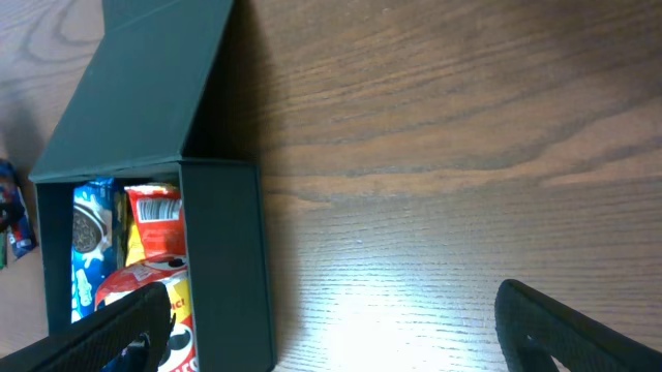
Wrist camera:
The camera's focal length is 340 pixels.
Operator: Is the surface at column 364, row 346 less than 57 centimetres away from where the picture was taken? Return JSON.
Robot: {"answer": true}
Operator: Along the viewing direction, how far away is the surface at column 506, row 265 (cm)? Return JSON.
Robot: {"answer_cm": 20.7}
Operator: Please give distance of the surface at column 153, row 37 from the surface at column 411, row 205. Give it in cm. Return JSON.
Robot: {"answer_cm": 28.3}
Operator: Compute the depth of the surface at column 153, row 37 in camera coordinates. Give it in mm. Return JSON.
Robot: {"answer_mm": 315}
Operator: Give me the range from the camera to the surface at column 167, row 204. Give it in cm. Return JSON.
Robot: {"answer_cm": 27.9}
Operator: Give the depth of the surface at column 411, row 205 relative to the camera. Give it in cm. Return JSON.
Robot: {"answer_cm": 23.2}
